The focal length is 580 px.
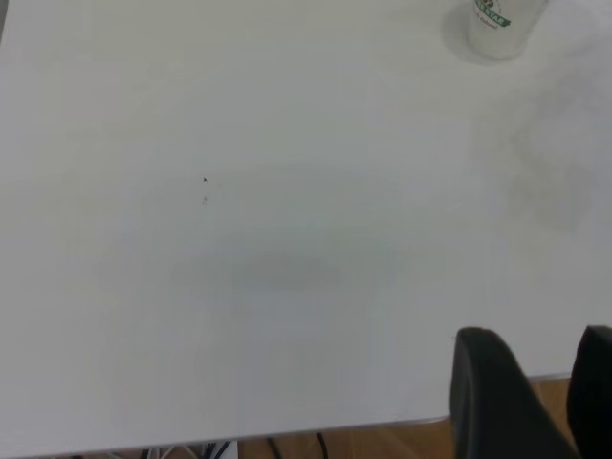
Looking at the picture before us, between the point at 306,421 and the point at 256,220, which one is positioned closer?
the point at 306,421

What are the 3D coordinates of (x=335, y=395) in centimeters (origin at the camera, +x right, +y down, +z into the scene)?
(1.8, 12.7, 46.9)

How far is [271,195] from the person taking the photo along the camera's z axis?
0.549m

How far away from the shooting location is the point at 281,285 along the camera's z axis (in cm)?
51.0

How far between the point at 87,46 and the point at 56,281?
268 mm

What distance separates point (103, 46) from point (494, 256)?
1.495 ft

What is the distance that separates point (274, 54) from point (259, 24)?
46 mm

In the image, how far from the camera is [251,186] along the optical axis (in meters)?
0.553

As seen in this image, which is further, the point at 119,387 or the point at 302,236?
the point at 302,236

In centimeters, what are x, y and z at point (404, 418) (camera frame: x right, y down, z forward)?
(7.1, 14.3, 46.1)

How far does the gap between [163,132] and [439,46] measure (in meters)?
0.300

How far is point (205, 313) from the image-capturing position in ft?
1.644

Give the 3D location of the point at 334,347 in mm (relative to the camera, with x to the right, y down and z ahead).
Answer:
(18, 92, 485)

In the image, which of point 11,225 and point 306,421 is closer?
point 306,421

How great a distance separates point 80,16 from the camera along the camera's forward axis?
64.8 centimetres

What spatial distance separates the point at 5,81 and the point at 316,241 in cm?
37.2

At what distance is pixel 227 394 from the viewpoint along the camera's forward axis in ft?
1.547

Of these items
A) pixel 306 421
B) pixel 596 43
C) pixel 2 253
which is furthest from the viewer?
pixel 596 43

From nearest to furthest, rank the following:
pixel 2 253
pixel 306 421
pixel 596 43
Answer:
pixel 306 421 < pixel 2 253 < pixel 596 43

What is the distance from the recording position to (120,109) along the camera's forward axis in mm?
594

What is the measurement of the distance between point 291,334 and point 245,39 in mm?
328

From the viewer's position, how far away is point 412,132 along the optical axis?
0.575m

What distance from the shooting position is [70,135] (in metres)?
0.582
